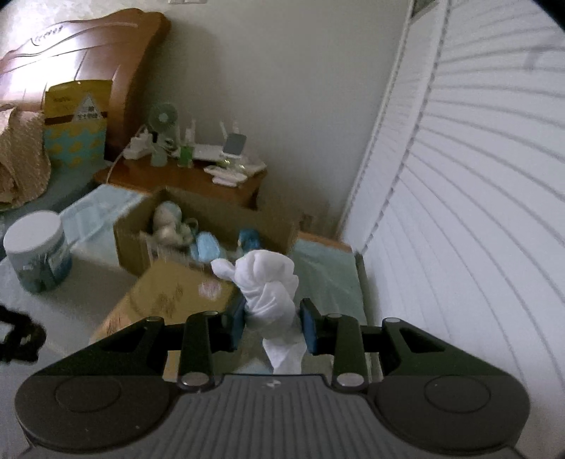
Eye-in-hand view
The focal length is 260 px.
Query: I'd like the distance from the camera to the wooden nightstand at <184, 180>. Write numbers in words.
Result: seventy-two centimetres
Query: Give me the difference in range between pixel <114, 297> and the bunched white cloth at <268, 286>, the first being farther. Write numbers in words.
Result: fourteen centimetres
Query: From the camera's point of view, which is nearer: pixel <307, 277> or pixel <254, 133>?
Result: pixel <307, 277>
Query: Is pixel <123, 224> or is pixel <259, 280> the farther one from the camera?
Result: pixel <123, 224>
Query: What distance is pixel <302, 80> from the camera at? Write numbers in words.
Result: seventy-nine centimetres
Query: Estimate the distance that separates pixel <95, 212> and pixel <123, 224>. Write numbers in words.
Result: eighteen centimetres
Query: Find the distance between pixel <95, 212> and the camera. Write numbers in words.
Result: forty-one centimetres
